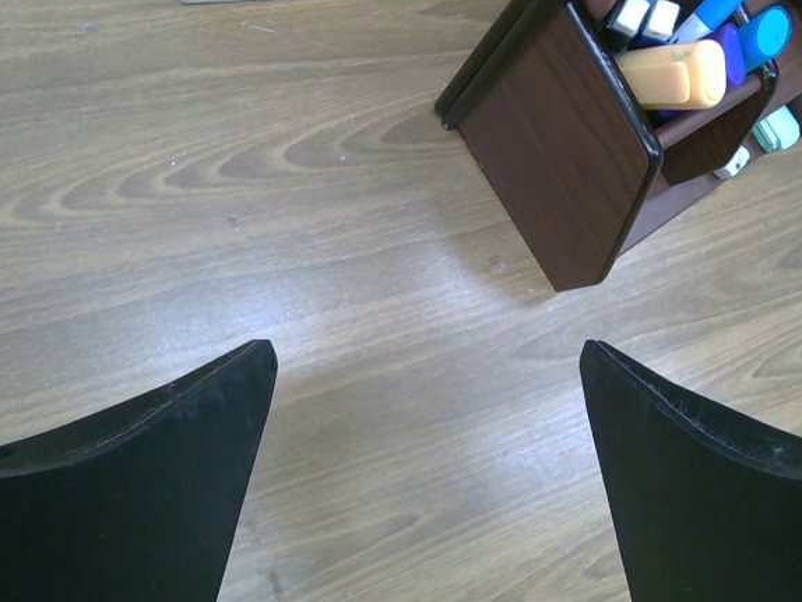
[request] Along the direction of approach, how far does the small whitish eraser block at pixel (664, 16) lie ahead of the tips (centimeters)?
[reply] ~12.2 centimeters
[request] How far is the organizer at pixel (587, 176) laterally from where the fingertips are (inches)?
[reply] 2.7 inches right
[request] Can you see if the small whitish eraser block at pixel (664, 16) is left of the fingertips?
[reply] No
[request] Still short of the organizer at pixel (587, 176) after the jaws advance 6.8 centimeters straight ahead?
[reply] Yes
